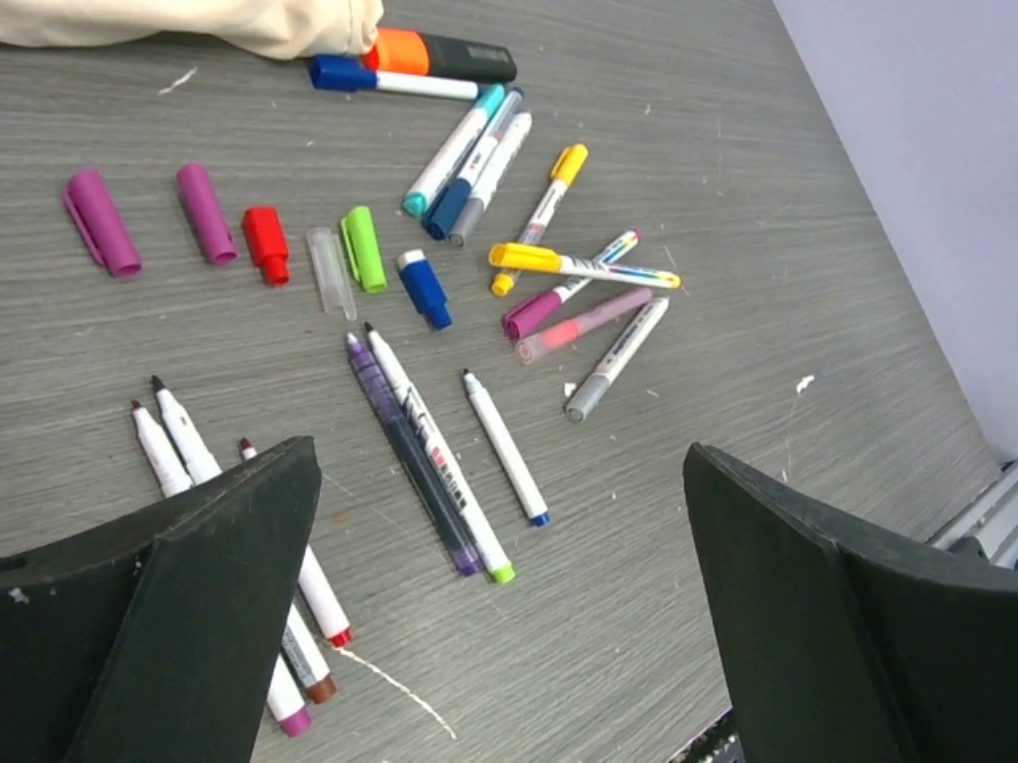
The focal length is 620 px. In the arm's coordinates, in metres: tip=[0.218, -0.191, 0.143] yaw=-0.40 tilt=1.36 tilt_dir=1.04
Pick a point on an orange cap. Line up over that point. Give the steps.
Orange cap: pixel (401, 51)
Where the gripper would land: (330, 543)
Gap right in the image ≈ -0.004 m
Gap up in the image ≈ 0.263 m
Image right, in the arm's axes = (cos(yaw), sin(yaw)) = (cos(-0.40), sin(-0.40)) = (0.921, -0.389)
Image up, in the arm's axes = (-sin(yaw), cos(yaw)) = (0.389, 0.921)
Move = gap right · image right + gap up · image up = -0.004 · (0.921, -0.389) + 0.263 · (0.389, 0.921) = (0.099, 0.244) m
Goal = tip + move = (0.218, -0.191) + (0.099, 0.244) = (0.317, 0.053) m
Length of the move = √(0.099² + 0.244²) = 0.263 m
Lined up to begin with (within 0.02 m)? 0.263 ≥ 0.02, so no
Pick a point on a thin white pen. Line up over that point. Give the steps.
Thin white pen: pixel (514, 464)
Where the gripper would land: (330, 543)
Gap right in the image ≈ 0.082 m
Gap up in the image ≈ 0.045 m
Image right, in the arm's axes = (cos(yaw), sin(yaw)) = (cos(-0.40), sin(-0.40)) = (0.921, -0.389)
Image up, in the arm's axes = (-sin(yaw), cos(yaw)) = (0.389, 0.921)
Move = gap right · image right + gap up · image up = 0.082 · (0.921, -0.389) + 0.045 · (0.389, 0.921) = (0.093, 0.010) m
Goal = tip + move = (0.218, -0.191) + (0.093, 0.010) = (0.311, -0.181) m
Length of the move = √(0.093² + 0.010²) = 0.094 m
Lined up to begin with (within 0.02 m)? 0.094 ≥ 0.02, so no
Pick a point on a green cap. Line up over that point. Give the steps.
Green cap: pixel (355, 226)
Where the gripper would land: (330, 543)
Gap right in the image ≈ -0.012 m, after correcting for the viewing angle (in raw pixels, the point is right of the landing spot)
Gap up in the image ≈ 0.146 m
Image right, in the arm's axes = (cos(yaw), sin(yaw)) = (cos(-0.40), sin(-0.40)) = (0.921, -0.389)
Image up, in the arm's axes = (-sin(yaw), cos(yaw)) = (0.389, 0.921)
Move = gap right · image right + gap up · image up = -0.012 · (0.921, -0.389) + 0.146 · (0.389, 0.921) = (0.046, 0.139) m
Goal = tip + move = (0.218, -0.191) + (0.046, 0.139) = (0.264, -0.052) m
Length of the move = √(0.046² + 0.139²) = 0.146 m
Lined up to begin with (within 0.02 m)? 0.146 ≥ 0.02, so no
